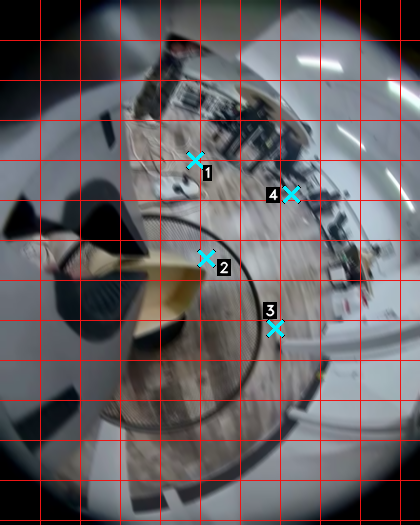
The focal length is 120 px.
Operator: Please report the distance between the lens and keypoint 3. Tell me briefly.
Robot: Around 21.3 inches.
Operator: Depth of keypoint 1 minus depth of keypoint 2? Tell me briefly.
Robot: Keypoint 1 sits 11.1 inches further back.
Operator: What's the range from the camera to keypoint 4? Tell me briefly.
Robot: Maybe 96.0 inches.
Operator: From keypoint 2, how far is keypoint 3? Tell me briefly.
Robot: Straight line: 19.4 inches.
